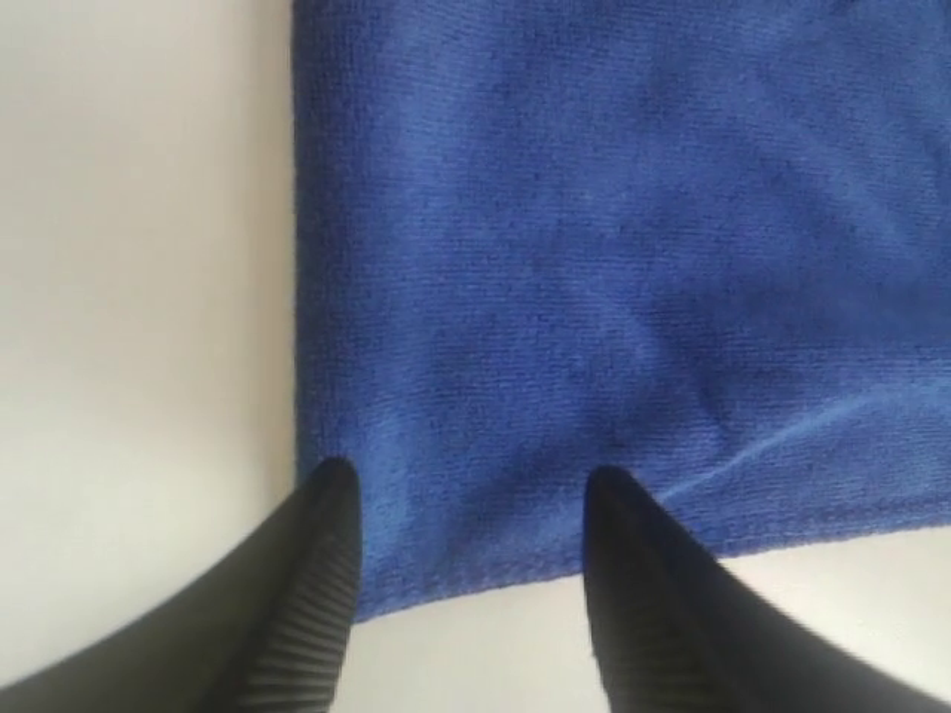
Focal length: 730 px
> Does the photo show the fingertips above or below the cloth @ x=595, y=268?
Below.
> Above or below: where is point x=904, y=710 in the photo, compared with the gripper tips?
Below.
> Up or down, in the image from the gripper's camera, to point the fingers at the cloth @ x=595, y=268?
Up.
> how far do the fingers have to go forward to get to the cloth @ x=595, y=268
Roughly 4.1 centimetres.
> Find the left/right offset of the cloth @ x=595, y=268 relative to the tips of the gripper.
Right by 2.5 centimetres.
